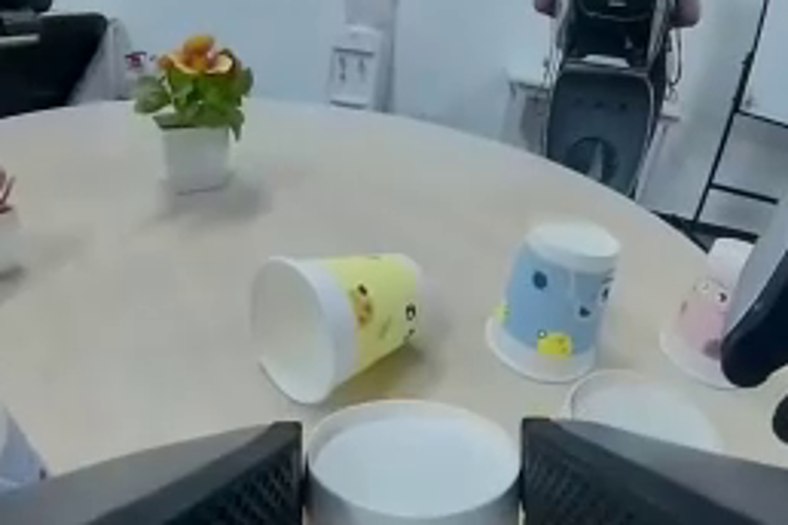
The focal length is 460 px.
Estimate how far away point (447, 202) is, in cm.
49.9
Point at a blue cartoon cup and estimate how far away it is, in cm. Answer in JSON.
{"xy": [548, 325], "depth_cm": 25.3}
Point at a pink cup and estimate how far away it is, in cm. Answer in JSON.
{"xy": [392, 492], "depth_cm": 8.6}
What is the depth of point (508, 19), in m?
2.493
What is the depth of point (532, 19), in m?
2.473
